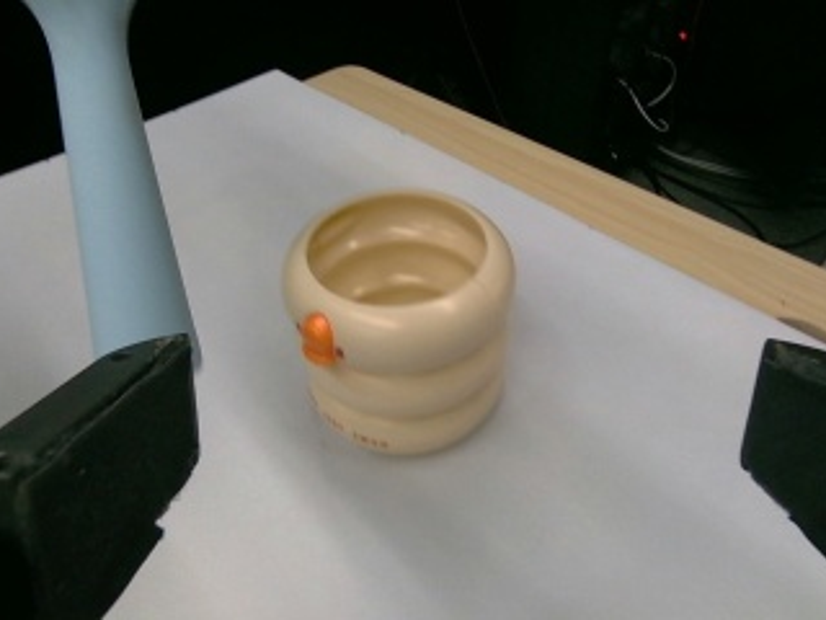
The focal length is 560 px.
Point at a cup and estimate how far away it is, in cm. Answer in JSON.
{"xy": [403, 321], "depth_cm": 21.6}
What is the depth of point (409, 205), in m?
0.273
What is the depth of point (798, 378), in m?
0.075
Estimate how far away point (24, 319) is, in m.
0.363
